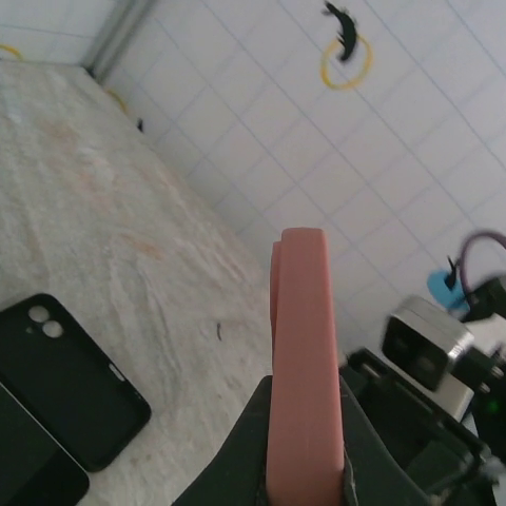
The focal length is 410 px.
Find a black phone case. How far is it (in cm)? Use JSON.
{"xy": [66, 382], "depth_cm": 33.7}
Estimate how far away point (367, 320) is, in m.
0.744
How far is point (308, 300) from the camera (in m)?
0.088
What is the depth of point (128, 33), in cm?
64.6
